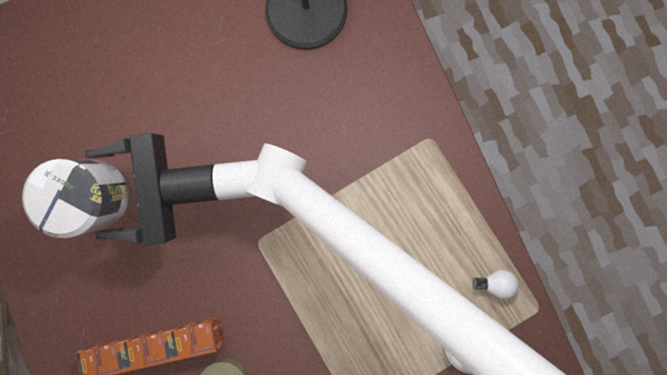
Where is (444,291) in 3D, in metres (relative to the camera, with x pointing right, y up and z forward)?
(0.092, -0.086, 0.382)

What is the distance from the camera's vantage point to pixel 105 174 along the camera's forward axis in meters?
0.540

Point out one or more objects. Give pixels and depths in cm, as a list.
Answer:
- jar (75, 196): 50.7 cm
- box (152, 348): 60.7 cm
- bulb (498, 284): 60.4 cm

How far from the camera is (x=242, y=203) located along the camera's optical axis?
0.664m

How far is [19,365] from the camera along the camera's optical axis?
1.301 m

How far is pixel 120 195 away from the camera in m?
0.561

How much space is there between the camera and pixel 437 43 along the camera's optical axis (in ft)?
4.387

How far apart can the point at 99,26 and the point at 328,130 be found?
38.6cm

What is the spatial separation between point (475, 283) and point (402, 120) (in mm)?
247

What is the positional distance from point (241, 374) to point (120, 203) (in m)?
0.277

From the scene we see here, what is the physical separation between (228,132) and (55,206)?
0.815 feet

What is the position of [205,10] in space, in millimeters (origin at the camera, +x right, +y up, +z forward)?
(-193, 267, 695)

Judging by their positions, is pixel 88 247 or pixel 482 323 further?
pixel 88 247

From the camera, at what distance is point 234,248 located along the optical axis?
2.161 ft

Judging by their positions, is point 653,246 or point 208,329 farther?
point 653,246

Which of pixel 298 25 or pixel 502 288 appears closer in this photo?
pixel 502 288

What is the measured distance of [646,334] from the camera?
1235 millimetres

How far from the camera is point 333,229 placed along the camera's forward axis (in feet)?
1.490
